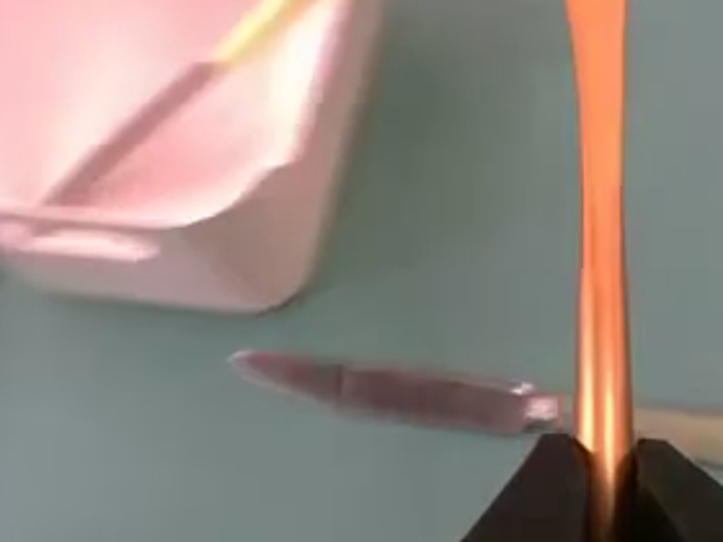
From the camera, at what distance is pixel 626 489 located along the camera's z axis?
8.6cm

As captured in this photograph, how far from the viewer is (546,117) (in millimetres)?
353

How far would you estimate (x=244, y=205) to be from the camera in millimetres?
273

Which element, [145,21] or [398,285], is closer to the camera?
[398,285]

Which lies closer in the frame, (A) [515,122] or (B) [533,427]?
(B) [533,427]

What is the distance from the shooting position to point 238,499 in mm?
305

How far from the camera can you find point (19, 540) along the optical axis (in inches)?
12.41

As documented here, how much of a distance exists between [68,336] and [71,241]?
68 mm

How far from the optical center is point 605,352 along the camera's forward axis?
0.101 m

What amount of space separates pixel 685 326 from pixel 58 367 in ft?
0.785

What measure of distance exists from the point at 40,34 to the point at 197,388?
0.157m

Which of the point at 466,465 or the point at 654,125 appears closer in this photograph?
the point at 466,465

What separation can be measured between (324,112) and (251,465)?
0.439ft

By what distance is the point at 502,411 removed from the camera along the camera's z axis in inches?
11.63

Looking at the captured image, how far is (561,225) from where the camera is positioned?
0.328 m

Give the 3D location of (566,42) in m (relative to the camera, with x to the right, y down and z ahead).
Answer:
(0.091, -0.102, 0.369)

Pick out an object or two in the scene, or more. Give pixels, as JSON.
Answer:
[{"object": "copper-coloured utensil", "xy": [595, 166]}]

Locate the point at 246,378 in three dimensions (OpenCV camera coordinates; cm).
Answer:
(-4.1, 4.1, 32.6)
